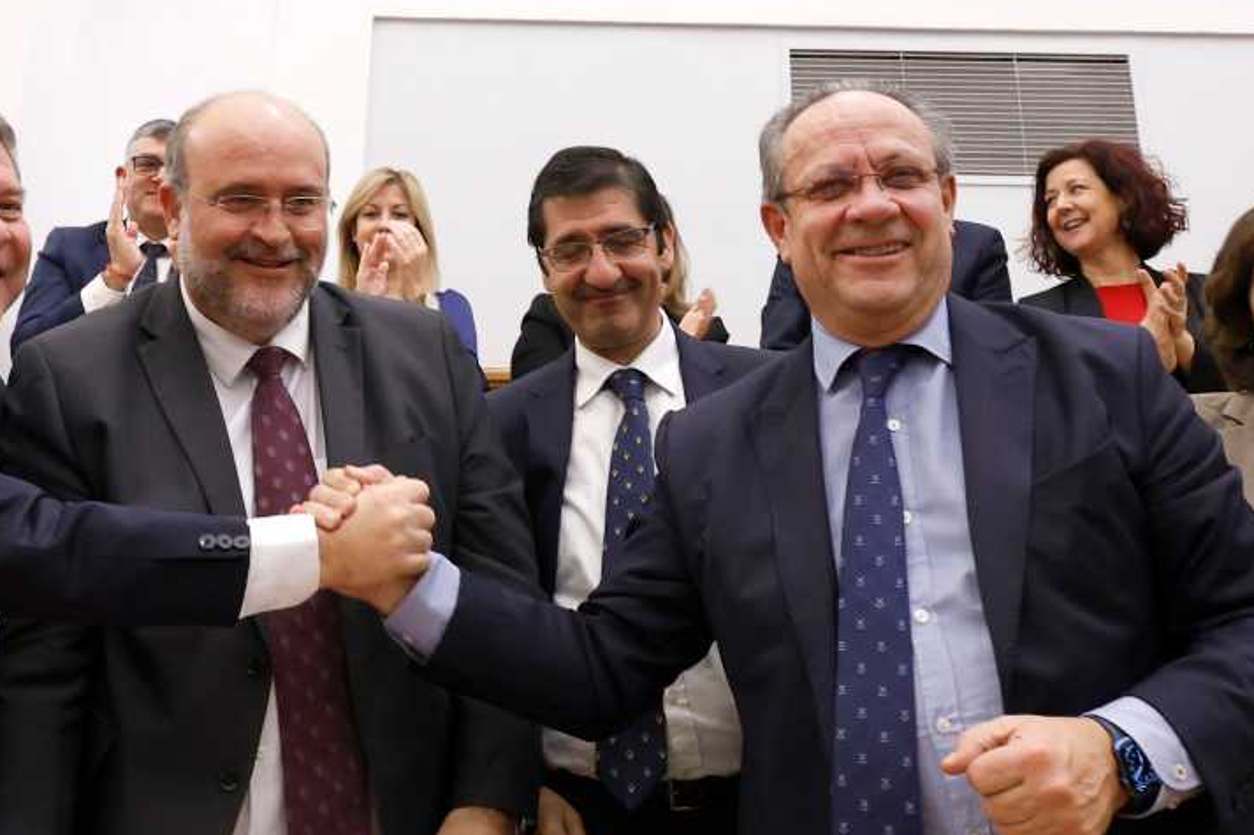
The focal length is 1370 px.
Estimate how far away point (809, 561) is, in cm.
114.5
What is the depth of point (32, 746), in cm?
113.4
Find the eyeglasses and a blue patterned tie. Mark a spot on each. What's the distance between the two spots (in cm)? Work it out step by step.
Eyeglasses: at (859, 183), depth ≈ 124.2 cm
Blue patterned tie: at (878, 695), depth ≈ 109.8 cm
Gap in the image plane ≈ 44.5 cm
Depth gap = 124.2 − 109.8 = 14.4 cm
Total distance = √(gap in the image plane² + depth gap²) = √(44.5² + 14.4²) = 46.8 cm
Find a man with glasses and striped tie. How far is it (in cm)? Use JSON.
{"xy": [957, 688], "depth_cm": 109.6}
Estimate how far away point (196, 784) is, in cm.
114.3
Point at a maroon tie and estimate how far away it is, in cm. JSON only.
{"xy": [305, 660], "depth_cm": 122.1}
